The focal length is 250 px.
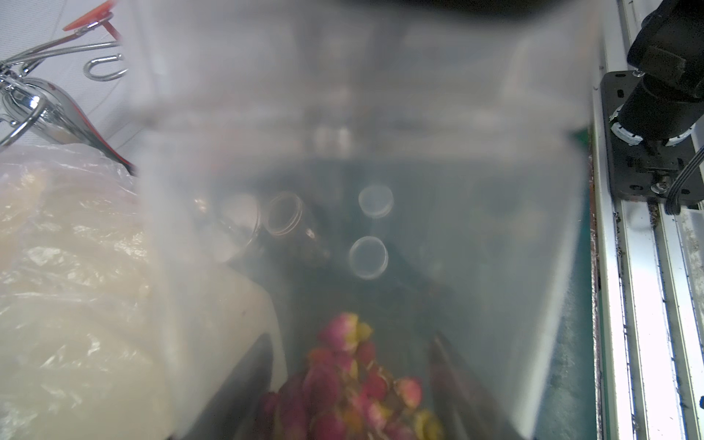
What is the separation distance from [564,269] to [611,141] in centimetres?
17.2

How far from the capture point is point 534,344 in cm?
24.8

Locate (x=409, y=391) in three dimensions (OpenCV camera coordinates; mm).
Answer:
(15, 42, 61)

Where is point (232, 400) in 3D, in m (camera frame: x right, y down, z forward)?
(-0.031, 0.048, 0.067)

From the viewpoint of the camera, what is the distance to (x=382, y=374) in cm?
6.5

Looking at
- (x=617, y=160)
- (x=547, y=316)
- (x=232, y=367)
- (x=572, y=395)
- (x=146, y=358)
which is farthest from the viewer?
(x=617, y=160)

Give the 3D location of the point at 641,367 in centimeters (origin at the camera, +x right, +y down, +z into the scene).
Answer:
(26.0, 12.9, 21.8)

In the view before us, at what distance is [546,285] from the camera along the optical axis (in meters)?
0.265

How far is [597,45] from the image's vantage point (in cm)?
39.1

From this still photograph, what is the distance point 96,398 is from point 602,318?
14.76 inches

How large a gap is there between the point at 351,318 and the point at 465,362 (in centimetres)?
20.2

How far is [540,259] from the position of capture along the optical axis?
27.1cm

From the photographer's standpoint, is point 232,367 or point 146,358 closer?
point 146,358

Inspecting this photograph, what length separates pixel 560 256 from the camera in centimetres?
27.5

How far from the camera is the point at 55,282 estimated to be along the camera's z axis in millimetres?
103

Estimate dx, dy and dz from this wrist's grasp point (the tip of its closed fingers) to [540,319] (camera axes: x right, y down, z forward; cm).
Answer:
(19.9, 5.3, 15.9)

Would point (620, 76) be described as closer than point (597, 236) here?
No

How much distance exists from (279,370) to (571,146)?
0.437 metres

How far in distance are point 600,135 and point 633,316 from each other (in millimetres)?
213

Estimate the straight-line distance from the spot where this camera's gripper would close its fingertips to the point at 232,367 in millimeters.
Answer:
84

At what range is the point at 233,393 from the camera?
0.069 meters

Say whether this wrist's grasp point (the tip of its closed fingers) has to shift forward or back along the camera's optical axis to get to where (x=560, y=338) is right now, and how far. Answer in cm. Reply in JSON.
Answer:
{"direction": "forward", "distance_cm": 14.9}

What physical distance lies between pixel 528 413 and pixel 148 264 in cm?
32.3

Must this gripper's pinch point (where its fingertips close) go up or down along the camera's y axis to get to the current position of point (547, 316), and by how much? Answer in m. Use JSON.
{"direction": "down", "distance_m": 0.051}

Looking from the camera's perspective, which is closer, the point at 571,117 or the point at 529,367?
the point at 529,367

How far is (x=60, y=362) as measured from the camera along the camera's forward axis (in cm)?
8.8

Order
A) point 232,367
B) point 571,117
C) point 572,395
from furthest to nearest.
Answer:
point 571,117
point 572,395
point 232,367
